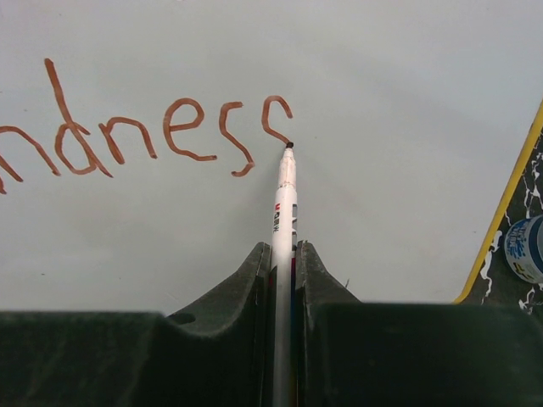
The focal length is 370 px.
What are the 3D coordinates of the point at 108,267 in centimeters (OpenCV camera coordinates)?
(-10.3, 4.1, 24.2)

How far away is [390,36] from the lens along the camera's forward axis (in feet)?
0.52

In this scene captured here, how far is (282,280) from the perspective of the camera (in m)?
0.13

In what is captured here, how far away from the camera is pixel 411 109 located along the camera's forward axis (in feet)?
0.59

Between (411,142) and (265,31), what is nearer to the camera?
(265,31)

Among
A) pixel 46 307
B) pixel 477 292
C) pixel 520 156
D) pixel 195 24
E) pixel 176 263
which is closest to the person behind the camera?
pixel 195 24

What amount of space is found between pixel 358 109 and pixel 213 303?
0.424 feet

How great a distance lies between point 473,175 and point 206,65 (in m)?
0.16

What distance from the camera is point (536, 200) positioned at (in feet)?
1.16

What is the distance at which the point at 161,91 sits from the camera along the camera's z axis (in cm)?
17.0

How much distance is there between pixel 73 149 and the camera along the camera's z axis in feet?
0.61

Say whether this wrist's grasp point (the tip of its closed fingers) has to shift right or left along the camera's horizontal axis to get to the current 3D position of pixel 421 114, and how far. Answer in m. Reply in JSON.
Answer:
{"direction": "right", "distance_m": 0.071}

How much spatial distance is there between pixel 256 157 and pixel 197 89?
0.04 meters

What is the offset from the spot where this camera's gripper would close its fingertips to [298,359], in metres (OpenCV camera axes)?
(0.002, 0.023, -0.050)

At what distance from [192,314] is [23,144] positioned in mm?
155

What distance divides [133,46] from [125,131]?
0.135 ft

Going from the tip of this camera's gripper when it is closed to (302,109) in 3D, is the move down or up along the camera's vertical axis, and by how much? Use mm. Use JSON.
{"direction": "up", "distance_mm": 64}

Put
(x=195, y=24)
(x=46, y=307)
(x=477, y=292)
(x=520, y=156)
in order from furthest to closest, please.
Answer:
(x=477, y=292)
(x=46, y=307)
(x=520, y=156)
(x=195, y=24)

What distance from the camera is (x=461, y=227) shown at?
237 mm

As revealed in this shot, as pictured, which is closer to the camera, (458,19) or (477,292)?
(458,19)

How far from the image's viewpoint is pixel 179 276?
9.93 inches

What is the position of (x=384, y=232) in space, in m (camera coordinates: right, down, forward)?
(0.075, 0.019, 0.236)

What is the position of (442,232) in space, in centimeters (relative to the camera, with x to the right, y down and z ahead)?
(11.6, 2.0, 23.9)

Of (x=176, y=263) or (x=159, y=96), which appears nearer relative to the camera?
(x=159, y=96)

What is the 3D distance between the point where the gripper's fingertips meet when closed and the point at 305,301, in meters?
0.06

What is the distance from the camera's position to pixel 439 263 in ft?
0.85

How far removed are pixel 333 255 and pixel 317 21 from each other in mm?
148
